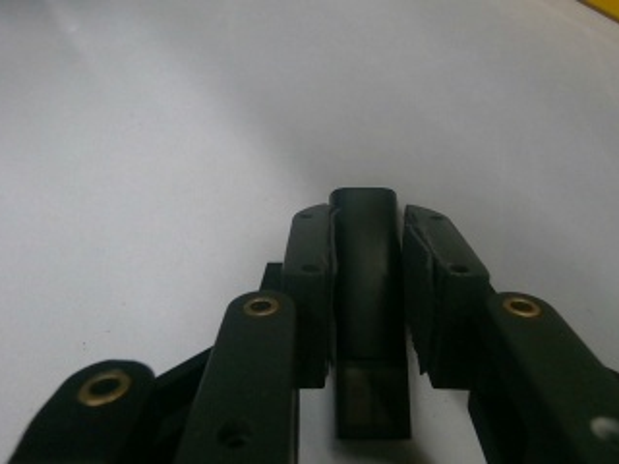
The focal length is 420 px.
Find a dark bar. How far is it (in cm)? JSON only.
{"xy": [372, 372], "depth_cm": 8.0}
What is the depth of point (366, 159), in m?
0.13
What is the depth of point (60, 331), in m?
0.10
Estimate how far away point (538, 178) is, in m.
0.12
